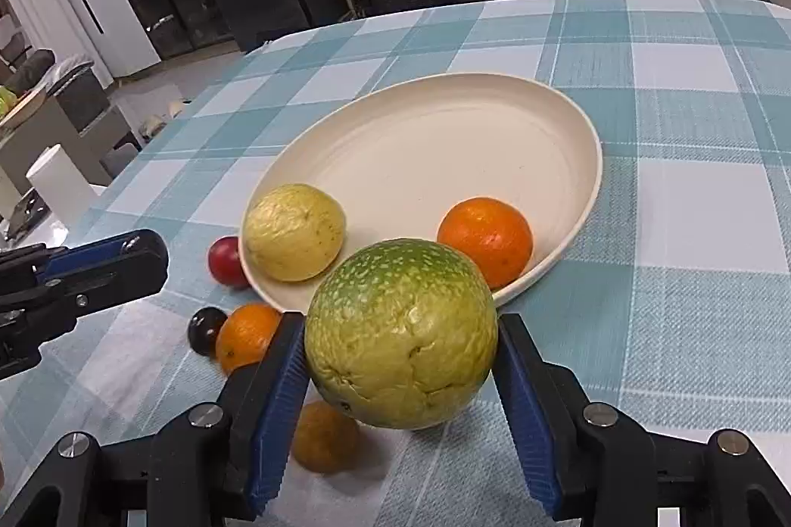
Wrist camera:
The depth of the green fruit located at x=402, y=327 is 10 cm.
Side to side, the width of the green fruit located at x=402, y=327 is about 4 cm.
